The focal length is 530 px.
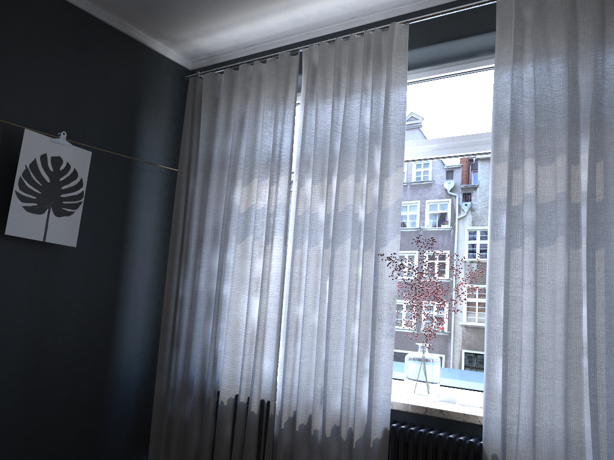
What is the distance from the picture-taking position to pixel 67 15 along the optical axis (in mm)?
3119

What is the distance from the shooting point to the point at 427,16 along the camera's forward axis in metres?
2.70

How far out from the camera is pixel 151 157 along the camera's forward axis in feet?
11.9

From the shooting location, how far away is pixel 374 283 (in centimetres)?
261

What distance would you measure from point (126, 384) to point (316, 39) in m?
2.50

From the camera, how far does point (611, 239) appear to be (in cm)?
211

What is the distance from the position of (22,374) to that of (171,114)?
1.94 m

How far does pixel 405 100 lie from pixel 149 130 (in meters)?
1.80

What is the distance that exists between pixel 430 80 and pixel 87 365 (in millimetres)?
2643

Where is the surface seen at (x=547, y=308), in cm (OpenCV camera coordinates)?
(98, 29, 217)

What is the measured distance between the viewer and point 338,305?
2724 millimetres

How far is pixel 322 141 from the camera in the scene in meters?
2.93

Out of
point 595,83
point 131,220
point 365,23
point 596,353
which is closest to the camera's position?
point 596,353

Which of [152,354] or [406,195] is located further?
[152,354]

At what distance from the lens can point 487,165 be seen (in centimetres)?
283

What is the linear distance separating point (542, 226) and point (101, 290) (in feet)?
8.27

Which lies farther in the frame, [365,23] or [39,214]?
[365,23]

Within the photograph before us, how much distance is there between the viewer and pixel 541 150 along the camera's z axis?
7.46 ft

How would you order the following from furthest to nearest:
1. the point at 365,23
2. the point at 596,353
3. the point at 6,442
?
the point at 365,23
the point at 6,442
the point at 596,353

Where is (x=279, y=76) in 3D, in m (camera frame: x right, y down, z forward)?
(-0.16, -0.97, 3.17)

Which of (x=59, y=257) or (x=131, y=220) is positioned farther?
(x=131, y=220)

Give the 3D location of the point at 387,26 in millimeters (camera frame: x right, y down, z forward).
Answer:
(428, -1130, 2824)

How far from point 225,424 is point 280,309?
29.6 inches
